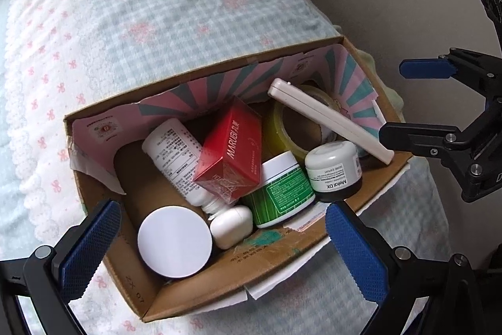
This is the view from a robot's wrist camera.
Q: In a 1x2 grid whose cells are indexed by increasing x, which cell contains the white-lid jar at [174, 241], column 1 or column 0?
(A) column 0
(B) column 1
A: A
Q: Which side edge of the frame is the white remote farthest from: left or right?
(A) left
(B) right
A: A
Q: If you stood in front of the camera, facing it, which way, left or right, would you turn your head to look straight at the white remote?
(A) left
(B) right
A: A
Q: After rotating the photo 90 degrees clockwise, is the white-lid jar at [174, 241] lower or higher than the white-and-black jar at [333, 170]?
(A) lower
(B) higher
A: B
